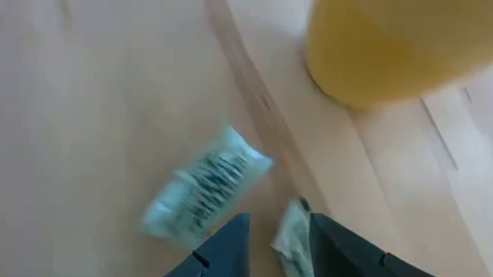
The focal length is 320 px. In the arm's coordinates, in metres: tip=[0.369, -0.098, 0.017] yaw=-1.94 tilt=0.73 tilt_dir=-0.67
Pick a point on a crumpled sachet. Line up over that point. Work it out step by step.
Crumpled sachet: pixel (294, 258)
Spot straight below the gripper: (263, 241)
Offset right in the picture: about 0.010 m
Offset up in the picture: about -0.008 m
Picture right, in the arm's axes = (cos(yaw), sin(yaw)) = (cos(-1.94), sin(-1.94)) = (-0.361, -0.933)
Picture up, in the arm's axes = (-sin(yaw), cos(yaw)) = (0.933, -0.361)
Move = offset right * picture right + offset up * picture up = 0.010 * (-0.361, -0.933) + (-0.008) * (0.933, -0.361) = (-0.011, -0.006) m
Goal = tip + move = (0.369, -0.098) + (-0.011, -0.006) = (0.358, -0.104) m
Distance to move = sqrt((-0.011)^2 + (-0.006)^2) = 0.013 m
Lined up already (within 0.02 m)? 0.013 < 0.02, so yes
